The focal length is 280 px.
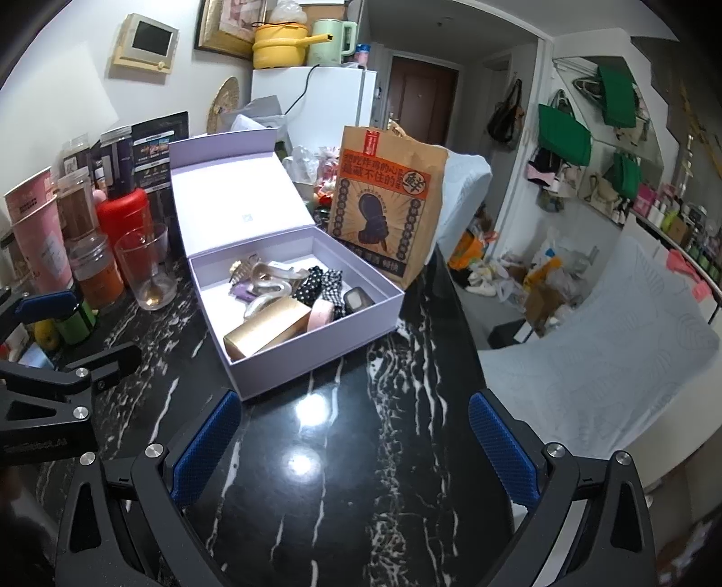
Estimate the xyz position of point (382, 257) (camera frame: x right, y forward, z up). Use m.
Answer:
(0.042, 0.427, 0.080)

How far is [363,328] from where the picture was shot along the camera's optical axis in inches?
12.79

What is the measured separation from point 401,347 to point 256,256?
240mm

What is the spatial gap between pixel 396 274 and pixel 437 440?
0.259 metres

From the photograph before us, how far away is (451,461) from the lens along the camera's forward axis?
0.771ft

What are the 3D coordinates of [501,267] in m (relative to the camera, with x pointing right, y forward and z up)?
(1.109, 1.899, 0.307)

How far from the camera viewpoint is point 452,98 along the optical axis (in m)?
2.828

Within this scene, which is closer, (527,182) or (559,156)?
(559,156)

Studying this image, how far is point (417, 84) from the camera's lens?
2.766m

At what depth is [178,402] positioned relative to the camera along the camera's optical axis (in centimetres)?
24.4

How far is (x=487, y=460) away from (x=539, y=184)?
1.948 metres

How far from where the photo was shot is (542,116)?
1146 millimetres

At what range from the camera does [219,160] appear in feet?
1.442

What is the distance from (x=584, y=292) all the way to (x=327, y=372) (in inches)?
76.92

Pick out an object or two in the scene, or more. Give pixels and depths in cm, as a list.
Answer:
- gold case (271, 332): 28.6 cm
- pink tape roll (321, 314): 30.4 cm
- black dotted scrunchie (316, 282): 38.9 cm
- brown paper bag (386, 203): 38.1 cm
- open lilac box (316, 357): 29.9 cm
- spoon (152, 291): 31.9 cm

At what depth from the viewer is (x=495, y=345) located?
137.3cm

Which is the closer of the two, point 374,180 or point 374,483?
point 374,483

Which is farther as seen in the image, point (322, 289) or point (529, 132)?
point (529, 132)
